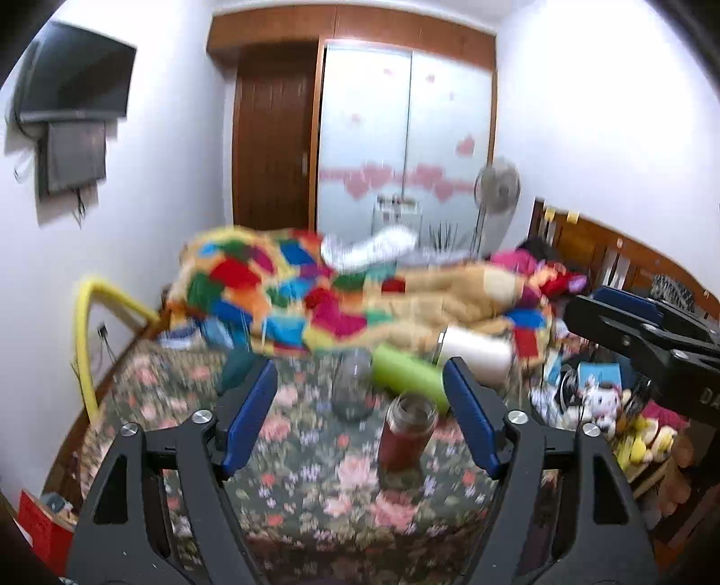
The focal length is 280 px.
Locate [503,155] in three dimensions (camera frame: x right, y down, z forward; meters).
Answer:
(1.206, -1.145, 1.927)

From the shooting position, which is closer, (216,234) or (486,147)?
(216,234)

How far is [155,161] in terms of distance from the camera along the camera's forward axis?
4.180ft

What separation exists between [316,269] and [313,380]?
0.626 meters

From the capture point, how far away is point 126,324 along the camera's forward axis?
1.119 m

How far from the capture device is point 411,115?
6.319ft

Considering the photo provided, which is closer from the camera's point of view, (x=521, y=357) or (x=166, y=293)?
(x=521, y=357)

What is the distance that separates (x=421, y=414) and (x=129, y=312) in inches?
63.92

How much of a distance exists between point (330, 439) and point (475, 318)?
0.620 m

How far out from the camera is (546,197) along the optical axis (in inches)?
57.84

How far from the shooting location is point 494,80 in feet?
5.729

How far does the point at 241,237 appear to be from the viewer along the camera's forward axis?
1.019 meters

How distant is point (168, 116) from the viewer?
4.188 feet

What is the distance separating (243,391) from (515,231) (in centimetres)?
224.2

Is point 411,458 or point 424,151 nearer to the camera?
point 411,458

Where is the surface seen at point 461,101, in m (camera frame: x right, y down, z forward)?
(0.860, -1.627, 1.866)

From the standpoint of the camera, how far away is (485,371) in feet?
1.412

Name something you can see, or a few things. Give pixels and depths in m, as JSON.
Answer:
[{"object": "floral bedspread", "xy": [315, 504], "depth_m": 0.269}]
